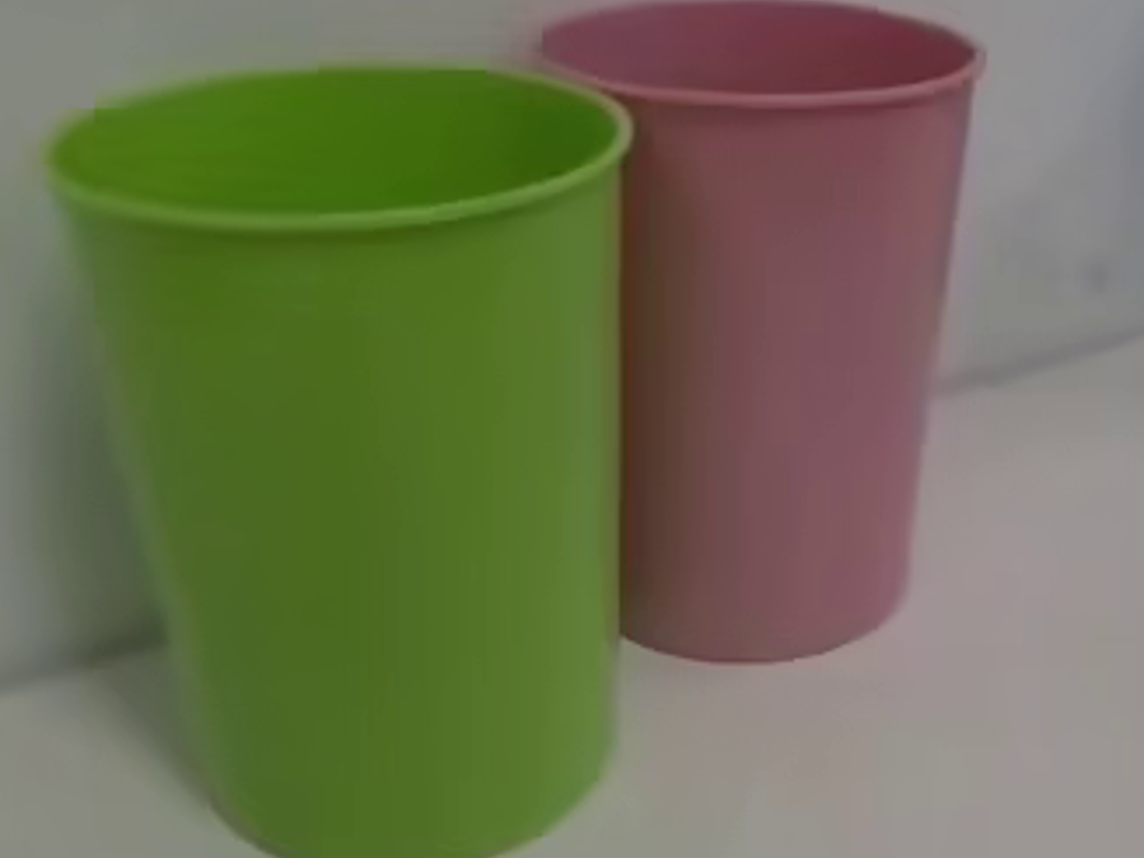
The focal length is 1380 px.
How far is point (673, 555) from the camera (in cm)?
52.8
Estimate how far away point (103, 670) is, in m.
0.539
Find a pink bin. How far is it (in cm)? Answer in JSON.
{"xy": [771, 348], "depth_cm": 47.5}
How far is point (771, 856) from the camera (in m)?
0.458
